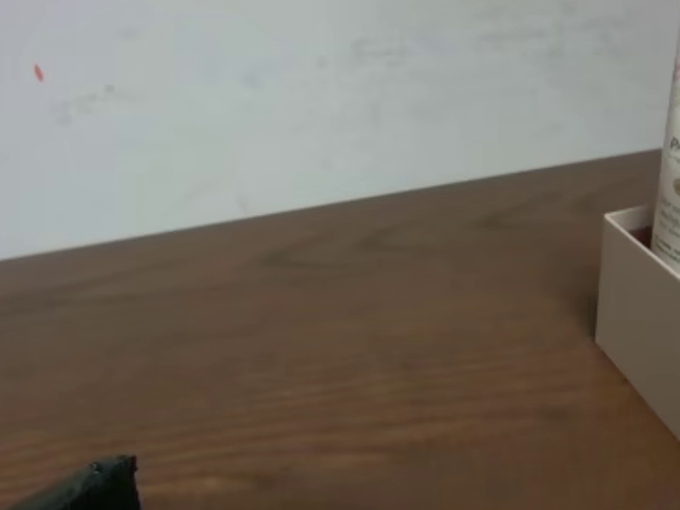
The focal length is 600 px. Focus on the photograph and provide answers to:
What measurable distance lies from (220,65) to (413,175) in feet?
0.696

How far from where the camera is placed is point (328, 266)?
20.24 inches

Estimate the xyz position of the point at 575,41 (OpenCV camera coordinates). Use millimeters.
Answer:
(229, -208, 562)

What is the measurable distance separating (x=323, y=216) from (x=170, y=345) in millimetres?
217

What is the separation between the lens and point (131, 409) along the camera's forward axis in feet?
1.294

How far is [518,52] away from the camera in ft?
1.850

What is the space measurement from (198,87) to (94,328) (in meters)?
0.229

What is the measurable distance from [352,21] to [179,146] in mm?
198

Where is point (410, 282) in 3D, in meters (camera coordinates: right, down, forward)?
(0.056, 0.022, 0.472)

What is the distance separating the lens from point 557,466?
0.292 m

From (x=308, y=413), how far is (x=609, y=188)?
382mm

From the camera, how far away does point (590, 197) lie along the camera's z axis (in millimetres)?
548

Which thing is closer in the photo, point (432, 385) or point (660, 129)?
point (432, 385)

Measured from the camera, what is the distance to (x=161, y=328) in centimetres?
47.3

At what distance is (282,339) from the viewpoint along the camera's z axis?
43.3 cm

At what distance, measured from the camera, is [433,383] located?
363 mm

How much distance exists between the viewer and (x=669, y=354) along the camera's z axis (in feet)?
0.920

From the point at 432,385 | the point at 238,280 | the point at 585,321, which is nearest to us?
the point at 432,385

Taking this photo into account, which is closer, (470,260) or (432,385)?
(432,385)

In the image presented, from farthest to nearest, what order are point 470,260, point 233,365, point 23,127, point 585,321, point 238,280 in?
point 23,127, point 238,280, point 470,260, point 233,365, point 585,321

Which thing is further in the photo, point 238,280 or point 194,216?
point 194,216

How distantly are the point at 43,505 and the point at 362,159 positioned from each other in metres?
0.547

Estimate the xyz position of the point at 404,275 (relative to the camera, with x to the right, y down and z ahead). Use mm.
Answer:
(53, 17, 482)
